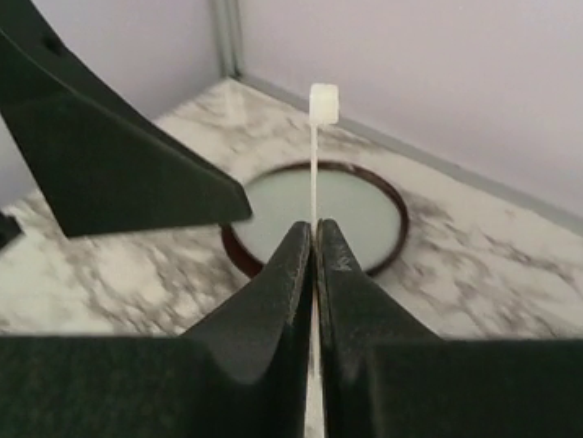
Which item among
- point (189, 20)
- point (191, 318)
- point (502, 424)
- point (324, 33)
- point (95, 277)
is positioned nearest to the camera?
point (502, 424)

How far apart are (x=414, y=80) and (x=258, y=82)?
28.3cm

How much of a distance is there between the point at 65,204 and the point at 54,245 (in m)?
0.561

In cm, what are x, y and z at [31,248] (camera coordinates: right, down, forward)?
(-29.2, 3.2, 73.9)

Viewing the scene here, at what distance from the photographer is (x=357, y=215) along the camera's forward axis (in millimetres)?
704

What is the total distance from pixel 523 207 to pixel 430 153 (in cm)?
15.0

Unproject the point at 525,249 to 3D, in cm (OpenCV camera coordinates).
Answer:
(25.2, 3.3, 68.3)

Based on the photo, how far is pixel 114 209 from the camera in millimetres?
206

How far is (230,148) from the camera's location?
846mm

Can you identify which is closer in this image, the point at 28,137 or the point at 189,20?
the point at 28,137

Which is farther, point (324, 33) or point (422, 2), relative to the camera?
point (324, 33)

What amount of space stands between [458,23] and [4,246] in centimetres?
60.6

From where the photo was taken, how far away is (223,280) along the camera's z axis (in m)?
0.680

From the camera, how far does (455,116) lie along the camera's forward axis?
0.776 meters

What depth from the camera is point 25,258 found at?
2.385 feet

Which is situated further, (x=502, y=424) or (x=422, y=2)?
(x=422, y=2)

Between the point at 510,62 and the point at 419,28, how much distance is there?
0.394ft

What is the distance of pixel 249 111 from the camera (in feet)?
2.982

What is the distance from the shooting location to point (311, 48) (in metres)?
0.886

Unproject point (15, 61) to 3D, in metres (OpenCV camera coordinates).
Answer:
(-0.081, -0.047, 0.188)

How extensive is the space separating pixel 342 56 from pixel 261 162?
0.186 meters

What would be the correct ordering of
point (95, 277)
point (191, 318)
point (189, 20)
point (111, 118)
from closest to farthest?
point (111, 118) < point (191, 318) < point (95, 277) < point (189, 20)

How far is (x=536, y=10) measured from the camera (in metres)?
0.628
